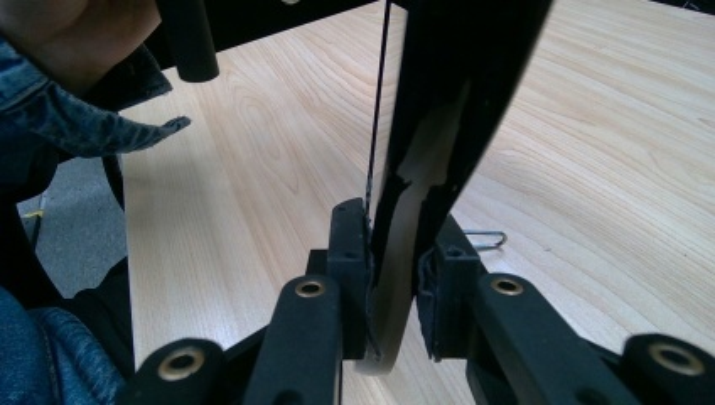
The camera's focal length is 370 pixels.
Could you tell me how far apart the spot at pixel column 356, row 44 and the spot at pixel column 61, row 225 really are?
138.2 centimeters

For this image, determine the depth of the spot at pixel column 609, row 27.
39.6 centimeters

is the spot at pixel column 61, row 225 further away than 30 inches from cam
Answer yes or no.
yes

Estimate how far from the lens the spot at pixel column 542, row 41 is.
39.3 centimeters

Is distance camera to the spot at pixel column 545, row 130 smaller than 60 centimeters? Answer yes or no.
yes

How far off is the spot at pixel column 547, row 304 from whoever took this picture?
6.5 centimeters

